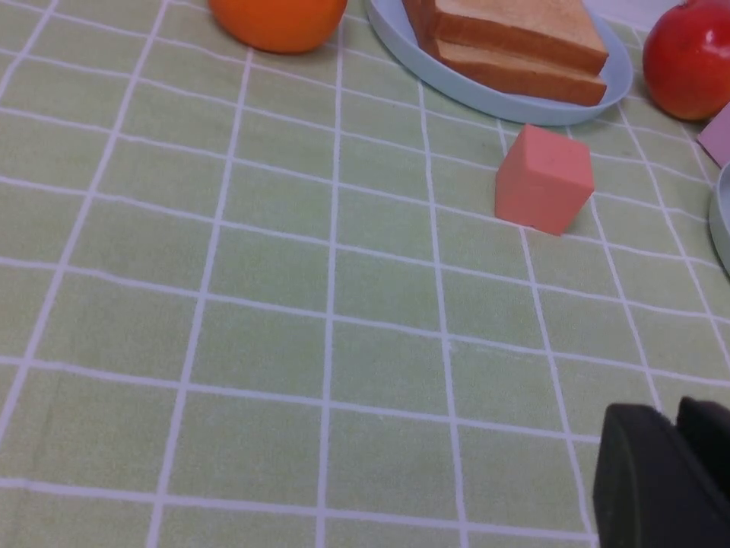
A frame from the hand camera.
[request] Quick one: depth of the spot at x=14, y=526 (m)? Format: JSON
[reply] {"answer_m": 0.19}
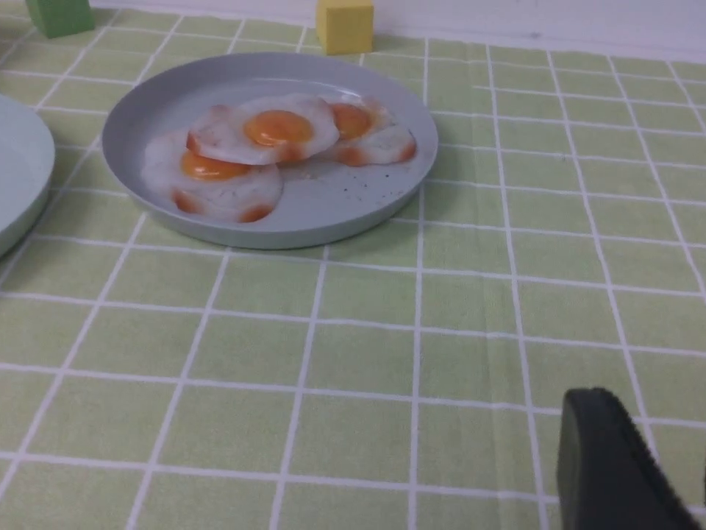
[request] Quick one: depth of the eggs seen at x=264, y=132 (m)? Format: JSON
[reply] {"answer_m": 0.38}
